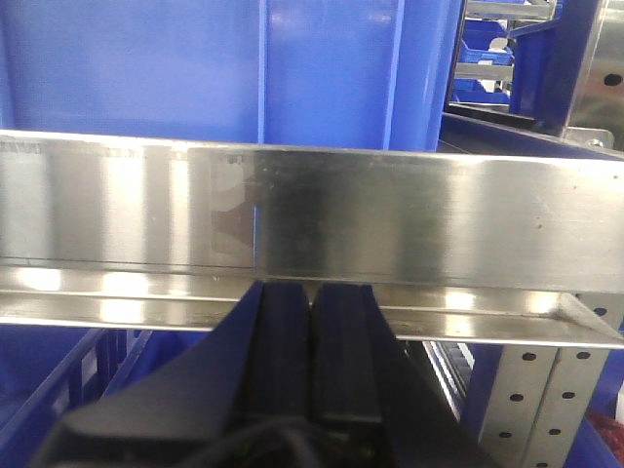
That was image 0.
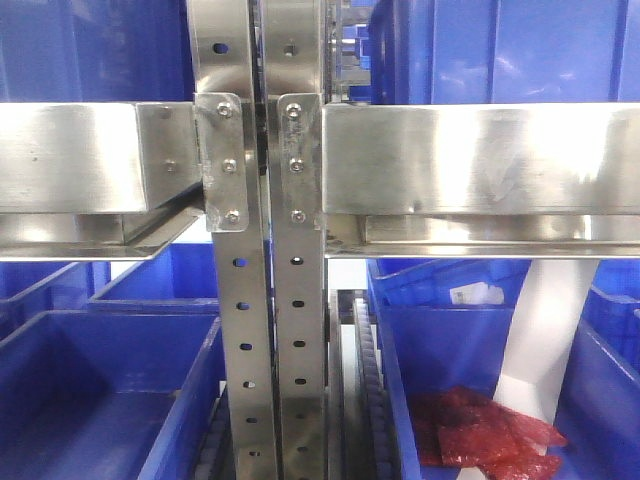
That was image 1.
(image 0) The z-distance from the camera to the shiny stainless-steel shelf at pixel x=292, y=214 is 0.237 m.
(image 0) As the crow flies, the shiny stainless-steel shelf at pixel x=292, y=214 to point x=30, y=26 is 0.163 m.
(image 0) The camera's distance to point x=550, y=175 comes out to 0.231 m.
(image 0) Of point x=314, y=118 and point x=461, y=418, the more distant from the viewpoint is point x=461, y=418.
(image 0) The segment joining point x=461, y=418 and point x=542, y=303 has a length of 0.289 m.
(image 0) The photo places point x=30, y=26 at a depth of 0.245 m.
